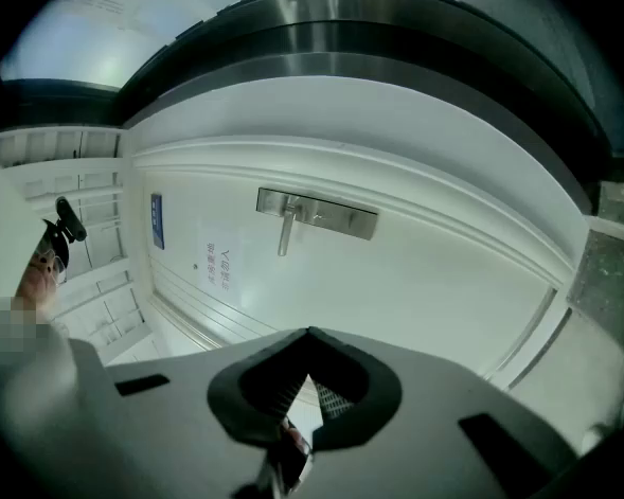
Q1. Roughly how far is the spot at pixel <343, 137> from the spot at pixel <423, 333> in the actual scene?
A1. Looks like 23.8 inches.

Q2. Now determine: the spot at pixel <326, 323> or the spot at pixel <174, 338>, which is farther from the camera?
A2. The spot at pixel <174, 338> is farther.

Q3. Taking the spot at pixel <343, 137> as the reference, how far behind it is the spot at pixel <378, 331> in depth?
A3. Estimated 5.6 inches.

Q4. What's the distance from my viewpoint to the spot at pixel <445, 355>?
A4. It's roughly 16.4 inches from the lens.

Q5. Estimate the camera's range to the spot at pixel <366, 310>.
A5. Maybe 18.0 inches.

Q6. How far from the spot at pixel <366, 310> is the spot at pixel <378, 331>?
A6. Roughly 3.5 inches in a straight line.

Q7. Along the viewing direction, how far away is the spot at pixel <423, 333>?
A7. Somewhere near 16.5 inches.

